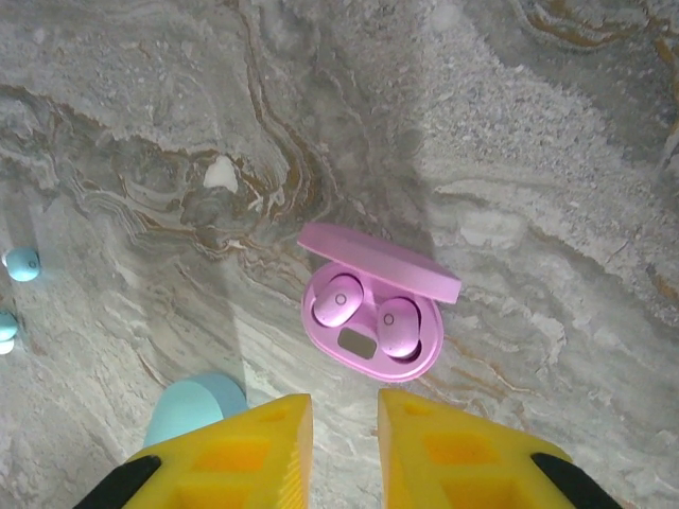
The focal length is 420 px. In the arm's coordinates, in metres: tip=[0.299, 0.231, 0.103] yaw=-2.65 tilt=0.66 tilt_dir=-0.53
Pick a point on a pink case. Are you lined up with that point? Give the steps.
Pink case: at (371, 319)
Going straight down, the gripper lands at: (407, 368)
Gap right in the picture: about -0.013 m
Gap up in the picture: about 0.017 m
Picture right, in the arm's axes = (cos(yaw), sin(yaw)) = (cos(-2.65), sin(-2.65)) = (-0.882, -0.472)
Picture up, in the arm's axes = (-sin(yaw), cos(yaw)) = (0.472, -0.882)
Move = gap right * picture right + gap up * picture up = -0.013 * (-0.882, -0.472) + 0.017 * (0.472, -0.882) = (0.019, -0.009) m
New position = tip + move = (0.299, 0.231) + (0.019, -0.009) = (0.318, 0.222) m
Length of the move = sqrt(0.019^2 + (-0.009)^2) = 0.021 m
Lined up (within 0.02 m)? 0.021 >= 0.02, so no
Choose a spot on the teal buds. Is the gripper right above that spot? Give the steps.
Teal buds: at (19, 264)
Going straight down, the gripper lands at: (407, 368)
Gap right in the picture: about -0.234 m
Gap up in the picture: about 0.050 m
Picture right, in the arm's axes = (cos(yaw), sin(yaw)) = (cos(-2.65), sin(-2.65)) = (-0.882, -0.472)
Picture up, in the arm's axes = (-sin(yaw), cos(yaw)) = (0.472, -0.882)
Move = gap right * picture right + gap up * picture up = -0.234 * (-0.882, -0.472) + 0.050 * (0.472, -0.882) = (0.230, 0.066) m
New position = tip + move = (0.299, 0.231) + (0.230, 0.066) = (0.529, 0.297) m
Length of the move = sqrt(0.230^2 + 0.066^2) = 0.239 m
Lined up (within 0.02 m)? 0.239 >= 0.02, so no
